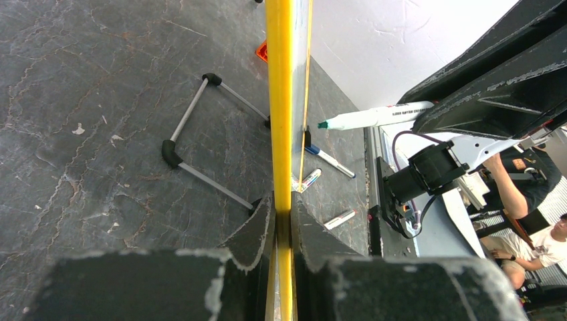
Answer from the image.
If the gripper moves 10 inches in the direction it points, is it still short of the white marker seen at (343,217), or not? no
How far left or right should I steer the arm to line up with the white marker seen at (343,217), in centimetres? About 8.0 centimetres right.
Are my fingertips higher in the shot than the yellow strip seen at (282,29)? No.
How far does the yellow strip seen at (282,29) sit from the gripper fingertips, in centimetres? About 9.4 centimetres.
